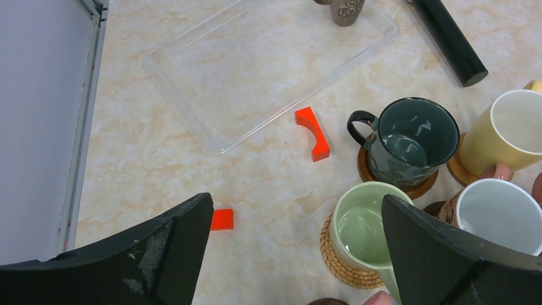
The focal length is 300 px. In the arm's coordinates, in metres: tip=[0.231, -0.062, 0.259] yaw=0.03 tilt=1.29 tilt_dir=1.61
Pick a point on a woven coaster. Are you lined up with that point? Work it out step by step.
Woven coaster: pixel (361, 280)
Spot straight below the gripper: (304, 258)
Gap right in the picture: about 0.068 m
Gap up in the picture: about -0.026 m
Picture right, in the arm's axes = (cos(yaw), sin(yaw)) = (cos(0.03), sin(0.03)) = (1.000, 0.030)
Picture up, in the arm's axes = (-sin(yaw), cos(yaw)) = (-0.030, 1.000)
Move = gap right * picture right + gap up * picture up = 0.068 * (1.000, 0.030) + (-0.026) * (-0.030, 1.000) = (0.069, -0.024) m
Target = tip + move = (0.231, -0.062) + (0.069, -0.024) = (0.300, -0.086) m
Distance to move = sqrt(0.069^2 + (-0.024)^2) = 0.073 m
Lined up (within 0.02 m)? 0.073 >= 0.02, so no
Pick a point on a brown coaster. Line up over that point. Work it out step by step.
Brown coaster: pixel (417, 191)
Spot straight below the gripper: (304, 258)
Gap right in the picture: about 0.153 m
Gap up in the picture: about 0.083 m
Picture right, in the arm's axes = (cos(yaw), sin(yaw)) = (cos(0.03), sin(0.03)) = (1.000, 0.030)
Picture up, in the arm's axes = (-sin(yaw), cos(yaw)) = (-0.030, 1.000)
Move = gap right * picture right + gap up * picture up = 0.153 * (1.000, 0.030) + 0.083 * (-0.030, 1.000) = (0.151, 0.088) m
Target = tip + move = (0.231, -0.062) + (0.151, 0.088) = (0.382, 0.026) m
Distance to move = sqrt(0.151^2 + 0.088^2) = 0.175 m
Lined up to begin with (within 0.02 m)? 0.175 >= 0.02, so no
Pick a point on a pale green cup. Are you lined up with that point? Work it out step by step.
Pale green cup: pixel (357, 230)
Spot straight below the gripper: (304, 258)
Gap right in the picture: about 0.067 m
Gap up in the picture: about 0.032 m
Picture right, in the arm's axes = (cos(yaw), sin(yaw)) = (cos(0.03), sin(0.03)) = (1.000, 0.030)
Picture up, in the arm's axes = (-sin(yaw), cos(yaw)) = (-0.030, 1.000)
Move = gap right * picture right + gap up * picture up = 0.067 * (1.000, 0.030) + 0.032 * (-0.030, 1.000) = (0.066, 0.034) m
Target = tip + move = (0.231, -0.062) + (0.066, 0.034) = (0.297, -0.028) m
Distance to move = sqrt(0.066^2 + 0.034^2) = 0.074 m
Lined up (within 0.02 m)? 0.074 >= 0.02, so no
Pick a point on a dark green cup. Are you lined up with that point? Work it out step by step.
Dark green cup: pixel (411, 145)
Spot straight below the gripper: (304, 258)
Gap right in the picture: about 0.151 m
Gap up in the picture: about 0.148 m
Picture right, in the arm's axes = (cos(yaw), sin(yaw)) = (cos(0.03), sin(0.03)) = (1.000, 0.030)
Picture up, in the arm's axes = (-sin(yaw), cos(yaw)) = (-0.030, 1.000)
Move = gap right * picture right + gap up * picture up = 0.151 * (1.000, 0.030) + 0.148 * (-0.030, 1.000) = (0.147, 0.153) m
Target = tip + move = (0.231, -0.062) + (0.147, 0.153) = (0.378, 0.091) m
Distance to move = sqrt(0.147^2 + 0.153^2) = 0.212 m
Lined up (within 0.02 m)? 0.212 >= 0.02, so no
